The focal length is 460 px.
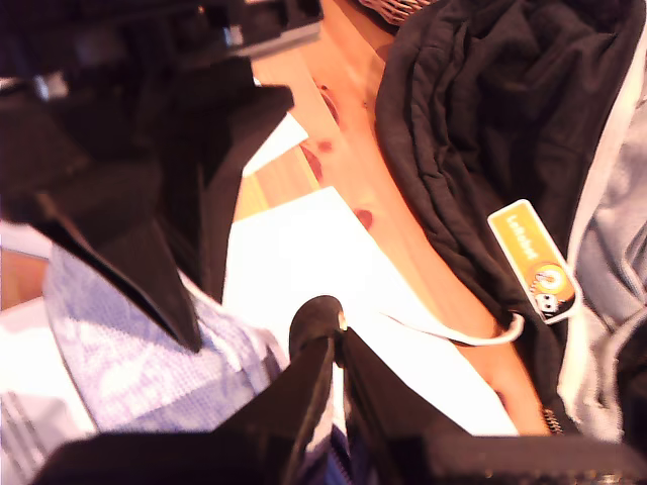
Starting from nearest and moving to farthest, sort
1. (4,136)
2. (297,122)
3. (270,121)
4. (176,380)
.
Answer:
(4,136) < (270,121) < (176,380) < (297,122)

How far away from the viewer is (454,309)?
331 millimetres

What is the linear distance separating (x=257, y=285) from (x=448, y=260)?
0.160 metres

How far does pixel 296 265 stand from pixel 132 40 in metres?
0.191

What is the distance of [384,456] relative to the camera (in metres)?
0.076

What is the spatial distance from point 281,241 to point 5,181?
0.205m

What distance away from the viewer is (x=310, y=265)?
11.39 inches

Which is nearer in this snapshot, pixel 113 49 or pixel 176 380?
pixel 113 49

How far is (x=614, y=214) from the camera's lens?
1.194 feet

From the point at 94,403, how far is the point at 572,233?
1.186 ft

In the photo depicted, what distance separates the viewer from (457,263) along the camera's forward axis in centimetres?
34.9

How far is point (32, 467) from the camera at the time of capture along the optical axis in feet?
0.568

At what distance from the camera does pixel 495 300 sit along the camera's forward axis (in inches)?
13.47

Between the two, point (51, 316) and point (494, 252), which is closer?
point (51, 316)

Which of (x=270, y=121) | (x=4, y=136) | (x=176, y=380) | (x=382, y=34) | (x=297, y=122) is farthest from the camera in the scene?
(x=382, y=34)

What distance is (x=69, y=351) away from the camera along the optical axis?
192 millimetres

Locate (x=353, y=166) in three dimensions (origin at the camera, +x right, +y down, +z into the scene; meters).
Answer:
(0.018, -0.063, 0.362)

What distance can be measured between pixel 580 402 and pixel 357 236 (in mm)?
193

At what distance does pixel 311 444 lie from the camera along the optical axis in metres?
0.091

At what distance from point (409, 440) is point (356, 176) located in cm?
30.6

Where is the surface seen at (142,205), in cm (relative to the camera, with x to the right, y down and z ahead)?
(-4.7, -1.0, 11.5)

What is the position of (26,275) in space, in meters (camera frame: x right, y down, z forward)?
(-0.137, 0.014, 0.207)

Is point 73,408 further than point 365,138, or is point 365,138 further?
point 365,138
